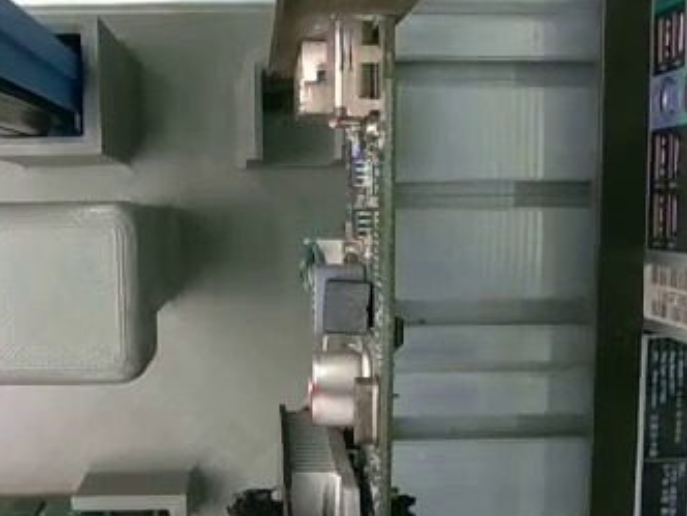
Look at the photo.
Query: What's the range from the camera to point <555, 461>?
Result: 28.6 cm
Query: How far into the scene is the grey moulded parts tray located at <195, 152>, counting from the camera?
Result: 26.4 cm
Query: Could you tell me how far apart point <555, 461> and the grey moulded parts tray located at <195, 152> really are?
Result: 16.2 cm
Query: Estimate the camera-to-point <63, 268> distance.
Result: 12.4 cm
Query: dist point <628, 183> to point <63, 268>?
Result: 19.6 cm
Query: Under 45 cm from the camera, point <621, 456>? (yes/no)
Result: yes
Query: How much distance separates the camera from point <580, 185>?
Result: 28.0 cm
